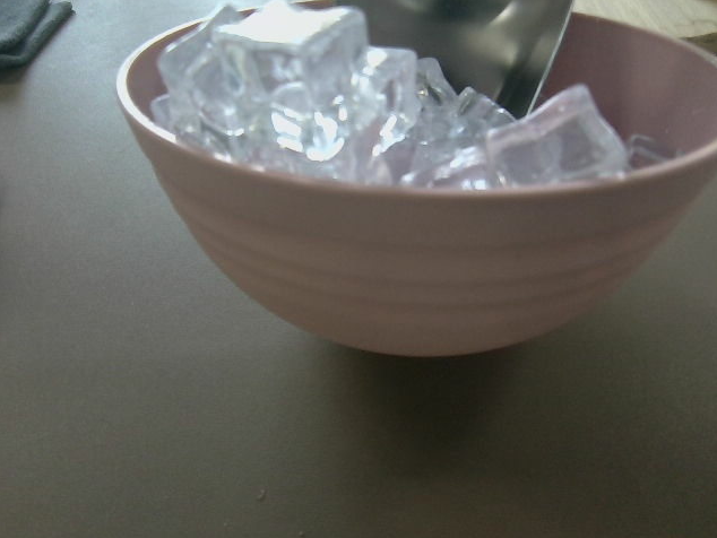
The surface at (687,57) is more remote from the camera than the surface at (334,268) by 5.3 centimetres.
The surface at (150,491) is more remote from the camera than the surface at (381,235) by 8.2 centimetres.
The surface at (702,26) is more remote from the camera than the surface at (433,504) by 14.9 centimetres.
The surface at (485,465) is at a depth of 19.9 centimetres.
